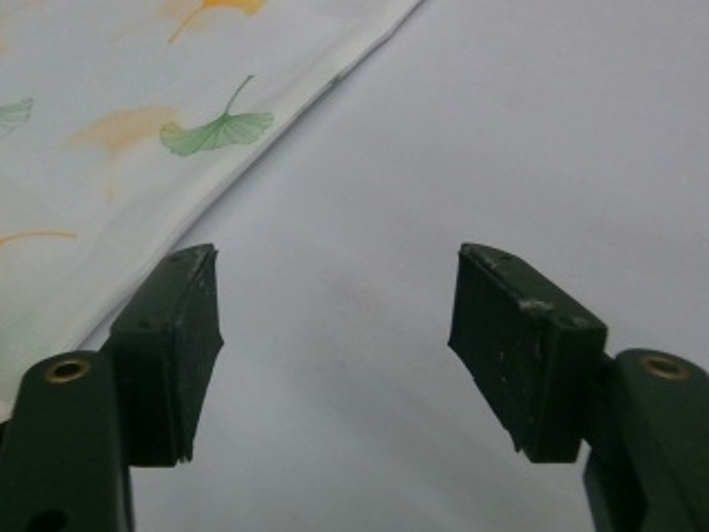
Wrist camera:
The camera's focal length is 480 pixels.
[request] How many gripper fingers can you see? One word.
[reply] Two
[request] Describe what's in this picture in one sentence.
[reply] Two dark gripper fingers are open over a plain pale surface, with the edge of a white leaf-print cloth at the upper left.
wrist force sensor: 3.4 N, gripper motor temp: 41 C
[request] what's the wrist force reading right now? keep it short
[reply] 3.4 N
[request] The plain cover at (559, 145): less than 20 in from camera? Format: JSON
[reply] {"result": true}
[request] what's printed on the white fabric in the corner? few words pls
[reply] Green and orange ginkgo leaves
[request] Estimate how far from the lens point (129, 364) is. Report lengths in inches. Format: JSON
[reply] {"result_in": 3}
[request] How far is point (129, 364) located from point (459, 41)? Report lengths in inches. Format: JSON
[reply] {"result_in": 9}
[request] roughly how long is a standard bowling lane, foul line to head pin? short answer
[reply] About 18 m (60 ft)
